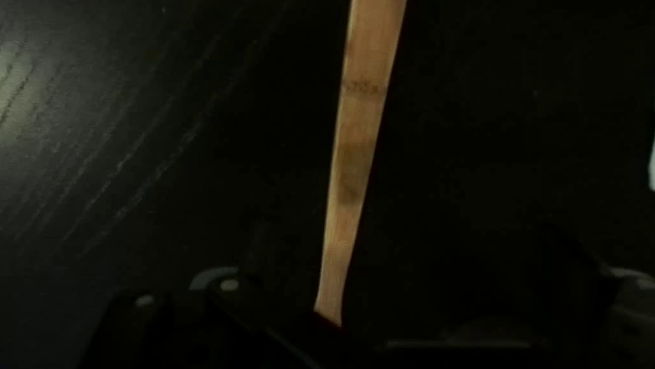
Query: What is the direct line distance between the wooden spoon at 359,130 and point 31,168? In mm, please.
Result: Estimated: 144 mm.
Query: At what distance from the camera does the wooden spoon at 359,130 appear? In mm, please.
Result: The camera is 212 mm from the wooden spoon at 359,130.
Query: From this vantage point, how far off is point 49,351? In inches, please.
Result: Its depth is about 9.0 in.
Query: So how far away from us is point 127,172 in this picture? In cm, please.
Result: 20.6 cm from the camera.
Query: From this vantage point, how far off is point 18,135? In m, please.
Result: Somewhere near 0.193 m.
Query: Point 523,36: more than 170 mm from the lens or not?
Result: Yes.
